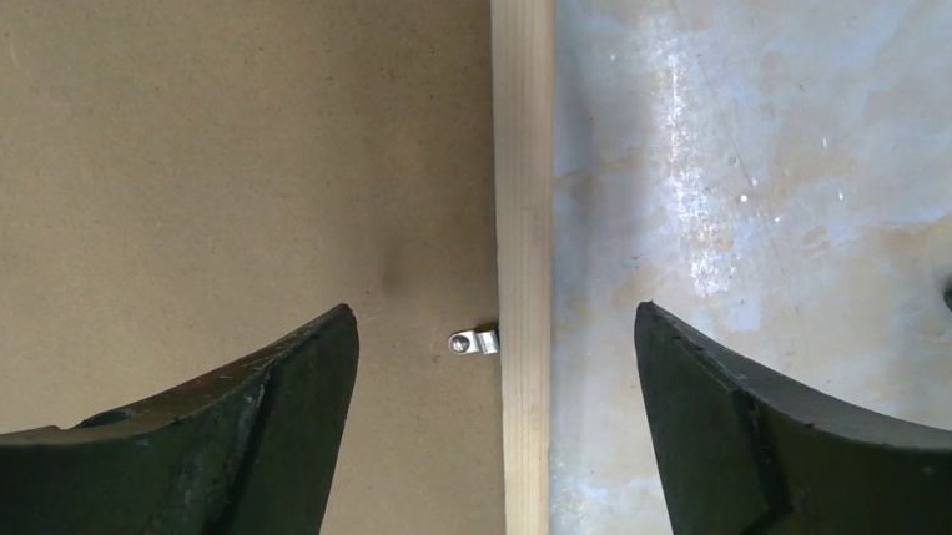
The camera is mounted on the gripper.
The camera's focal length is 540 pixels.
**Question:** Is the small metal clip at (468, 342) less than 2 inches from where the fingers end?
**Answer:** Yes

